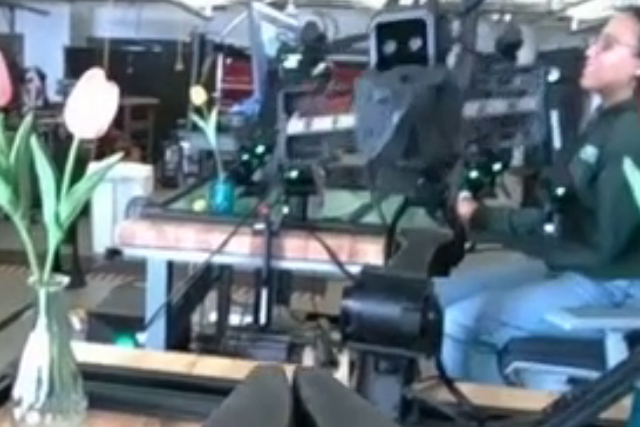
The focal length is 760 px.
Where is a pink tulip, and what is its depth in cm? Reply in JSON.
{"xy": [92, 104], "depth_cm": 53.7}
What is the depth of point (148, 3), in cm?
522.0
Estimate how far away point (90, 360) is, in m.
0.84
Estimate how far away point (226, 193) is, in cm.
202.3
